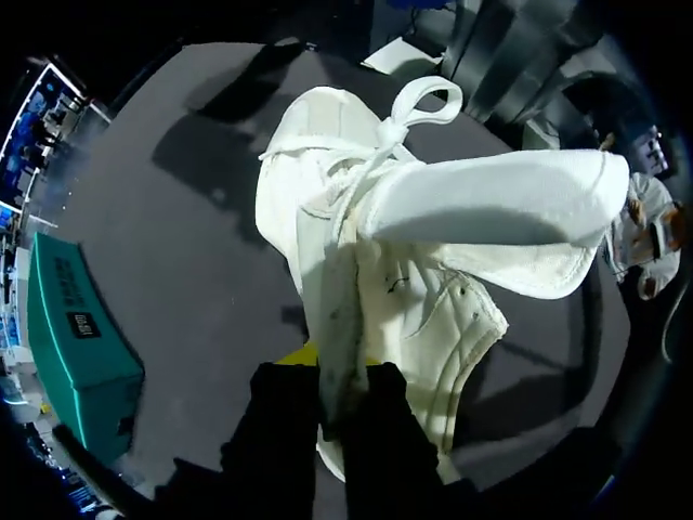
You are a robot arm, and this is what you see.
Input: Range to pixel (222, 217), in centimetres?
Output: about 25.4cm
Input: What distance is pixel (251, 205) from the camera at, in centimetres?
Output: about 25.5cm
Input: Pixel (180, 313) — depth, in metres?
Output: about 0.235m
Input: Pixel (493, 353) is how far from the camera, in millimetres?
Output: about 220mm
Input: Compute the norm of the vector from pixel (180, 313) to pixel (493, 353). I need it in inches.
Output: about 15.6in
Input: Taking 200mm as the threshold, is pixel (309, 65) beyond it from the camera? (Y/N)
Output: Y
